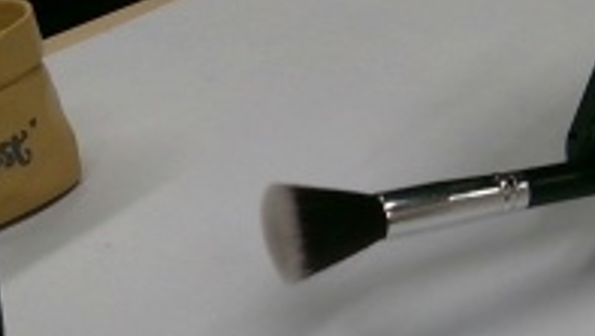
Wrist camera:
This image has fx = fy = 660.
What's the depth to the makeup brush at (388, 213), in centimetres? Round it.
19 cm
How far back from the lens is pixel (273, 246), in centimetres? Round it.
19 cm
Report the point-to-point distance between pixel (294, 310) and the makeup brush at (388, 213). Give it in centimetres. Round it.
5 cm
distance camera pixel (161, 246)
Give it in centimetres. Round it.
25 cm
What is the Euclidean distance between pixel (351, 31) and pixel (7, 192), in centimetres? Round it.
24 cm
Quick one: depth of pixel (7, 192), in centimetres? Round it.
26 cm
Pixel (237, 52) closer than pixel (294, 310)?
no
Depth-wise, how much farther is pixel (351, 31) than pixel (581, 228), in centimetres? Round it.
19 cm
